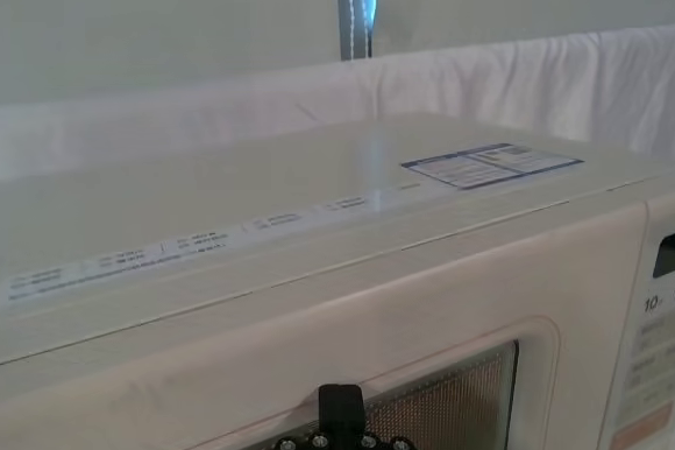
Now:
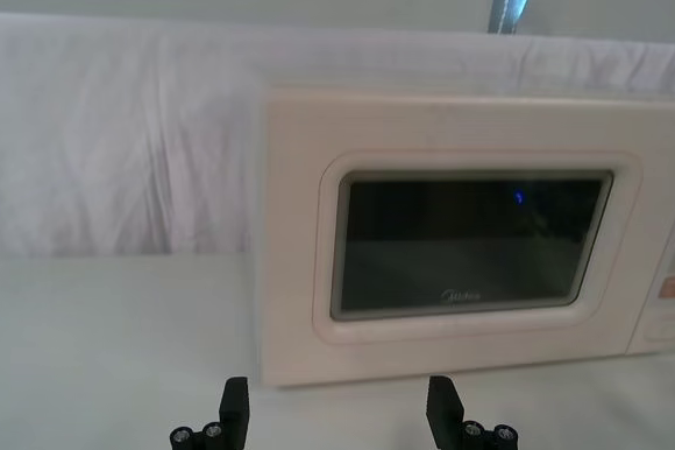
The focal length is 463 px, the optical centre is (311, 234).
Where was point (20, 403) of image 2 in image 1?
out of view
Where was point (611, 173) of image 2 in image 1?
[515, 342]
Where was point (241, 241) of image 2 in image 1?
hidden
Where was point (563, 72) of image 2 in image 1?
[430, 95]
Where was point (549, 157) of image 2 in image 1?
[407, 371]
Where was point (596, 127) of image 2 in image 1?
[476, 300]
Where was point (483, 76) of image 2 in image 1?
[333, 119]
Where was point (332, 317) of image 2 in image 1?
out of view
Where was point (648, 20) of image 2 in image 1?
[510, 6]
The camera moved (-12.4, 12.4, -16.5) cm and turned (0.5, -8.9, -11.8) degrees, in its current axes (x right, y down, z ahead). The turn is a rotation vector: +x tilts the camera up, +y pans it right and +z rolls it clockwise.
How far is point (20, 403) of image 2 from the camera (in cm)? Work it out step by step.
Same point in image 1: out of view, so can't triangulate
Depth: about 38.1 cm
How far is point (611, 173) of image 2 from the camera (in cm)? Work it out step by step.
Same point in image 1: (515, 342)
Lens distortion: small
Without the rotation = (515, 342) rotated by (-0.5, 8.9, 11.8) degrees = (578, 406)
Parallax in y = 406 - 173 = 233 px
Pixels from centre = 406 - 234 = 172 px
Depth = (focal length * move down - pixels from centre * move ahead) / parallax = (463 * 12.4 - 172 * (-16.5)) / 233 = (5741.2 - (-2838)) / 233 = 8579.2 / 233 = 36.8 cm
